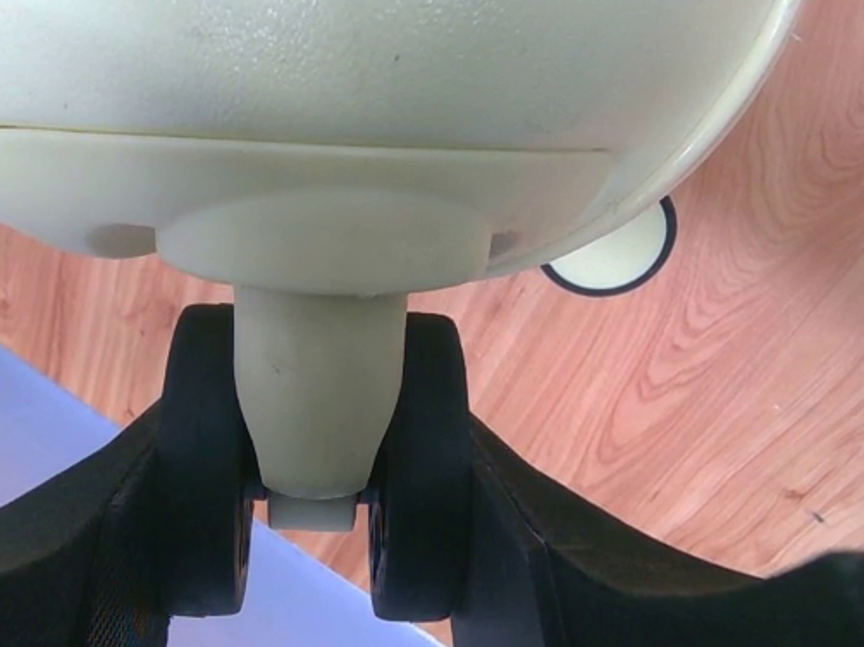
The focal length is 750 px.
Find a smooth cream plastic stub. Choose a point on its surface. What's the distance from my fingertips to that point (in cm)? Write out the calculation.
Where the fingertips would meet: at (329, 407), depth ~ 14.9 cm
Smooth cream plastic stub: at (312, 394), depth ~ 9.7 cm
Ahead = object depth - fingertip depth = 9.7 - 14.9 = -5.2 cm
Right of the fingertips ~ -0.2 cm
Down from the fingertips ~ -0.8 cm
Straight-line distance = sqrt(ahead**2 + right**2 + down**2) = sqrt((-5.2)**2 + (-0.2)**2 + (-0.8)**2) = 5.3 cm
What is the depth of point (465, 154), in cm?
7.2
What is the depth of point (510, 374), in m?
0.383
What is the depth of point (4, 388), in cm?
58.7
